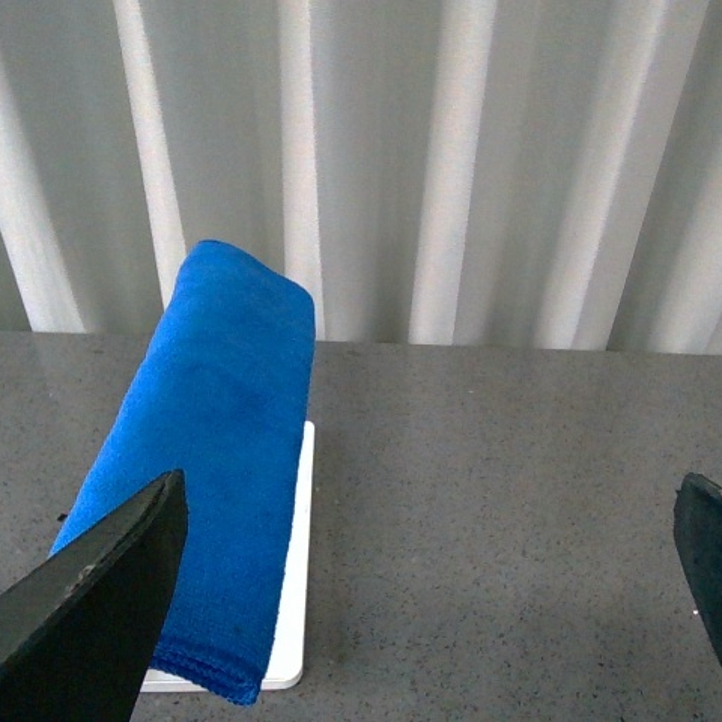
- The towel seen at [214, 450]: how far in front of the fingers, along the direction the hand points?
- Close to 14.9 centimeters.
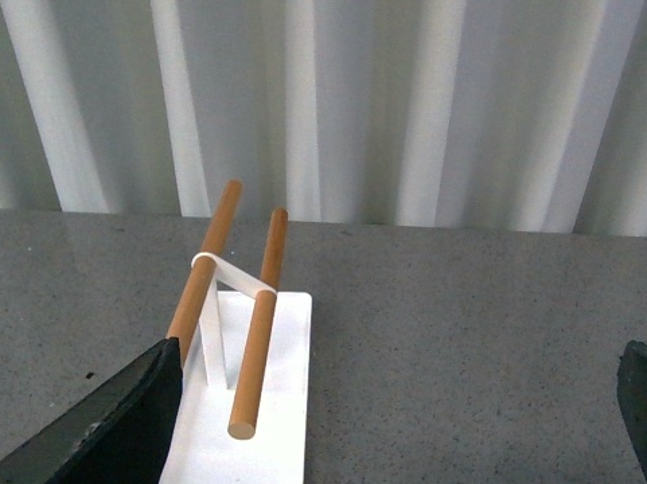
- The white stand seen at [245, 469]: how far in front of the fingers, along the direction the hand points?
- Close to 17.6 centimeters.
